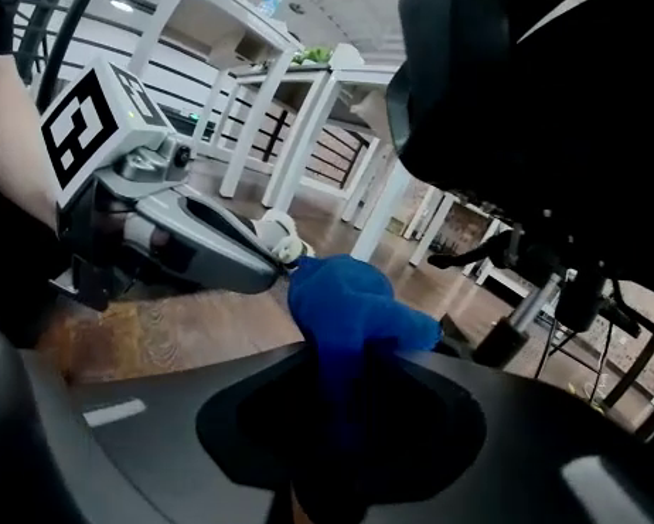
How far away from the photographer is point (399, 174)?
60.2 centimetres

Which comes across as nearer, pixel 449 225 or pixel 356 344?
pixel 356 344

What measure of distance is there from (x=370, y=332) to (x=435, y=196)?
8.898 ft

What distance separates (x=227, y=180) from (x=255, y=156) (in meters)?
1.450

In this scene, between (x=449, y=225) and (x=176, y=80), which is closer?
(x=176, y=80)

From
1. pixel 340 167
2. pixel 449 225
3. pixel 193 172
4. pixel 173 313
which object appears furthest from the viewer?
pixel 340 167

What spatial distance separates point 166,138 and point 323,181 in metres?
3.046

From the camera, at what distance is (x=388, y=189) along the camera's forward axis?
2.069 ft

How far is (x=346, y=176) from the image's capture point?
124.69 inches

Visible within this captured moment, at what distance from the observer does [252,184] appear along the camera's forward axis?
138.0 cm

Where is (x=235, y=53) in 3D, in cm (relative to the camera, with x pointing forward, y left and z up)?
(65.9, 43.4, 91.1)

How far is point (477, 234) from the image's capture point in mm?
2211

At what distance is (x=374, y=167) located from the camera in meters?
1.452

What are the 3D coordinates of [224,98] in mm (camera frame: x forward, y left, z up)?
(1505, 956, 1430)

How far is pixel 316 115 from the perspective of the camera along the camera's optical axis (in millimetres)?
814

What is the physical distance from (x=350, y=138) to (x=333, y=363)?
3.239 meters

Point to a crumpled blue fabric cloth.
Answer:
(347,300)

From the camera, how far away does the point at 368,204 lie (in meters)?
1.492
